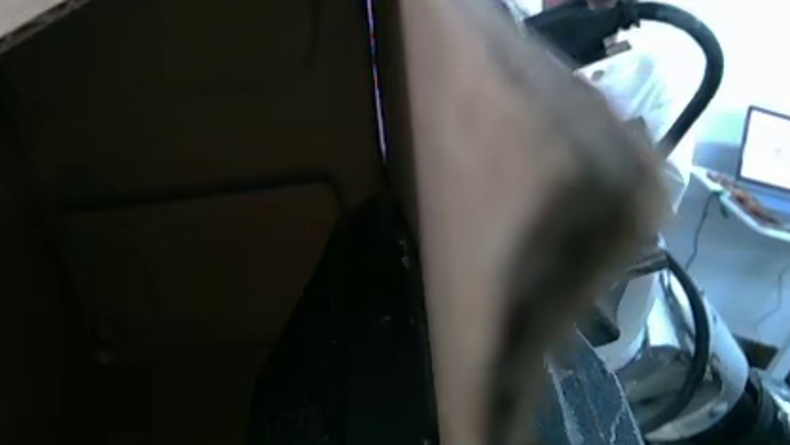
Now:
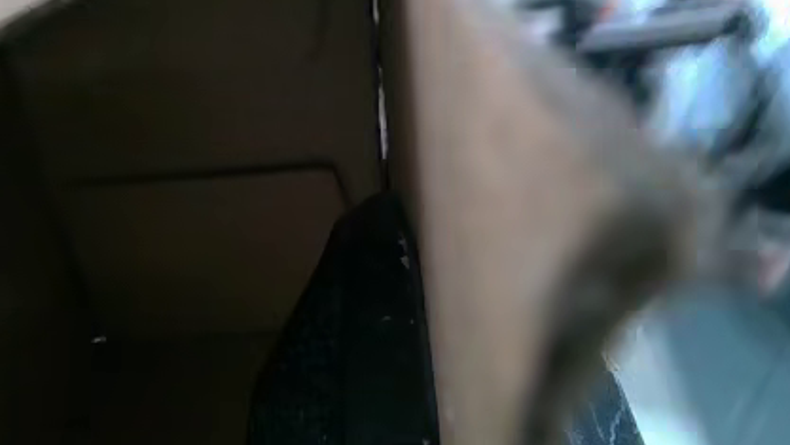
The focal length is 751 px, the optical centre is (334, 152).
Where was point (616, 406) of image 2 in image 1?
on the gripper
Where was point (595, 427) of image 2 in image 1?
on the gripper
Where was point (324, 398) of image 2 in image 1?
on the gripper
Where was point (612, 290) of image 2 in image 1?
on the gripper
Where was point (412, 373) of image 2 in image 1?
on the gripper
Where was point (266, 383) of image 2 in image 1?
on the gripper
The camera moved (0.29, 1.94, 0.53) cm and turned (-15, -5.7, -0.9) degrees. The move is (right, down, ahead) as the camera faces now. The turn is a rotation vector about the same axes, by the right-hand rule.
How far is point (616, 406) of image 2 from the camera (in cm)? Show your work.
Match in image 1: it moves with the camera, so can't triangulate
Depth by eye ≈ 6.3 cm
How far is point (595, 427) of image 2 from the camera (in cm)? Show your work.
Match in image 1: it moves with the camera, so can't triangulate
Depth by eye ≈ 6.1 cm
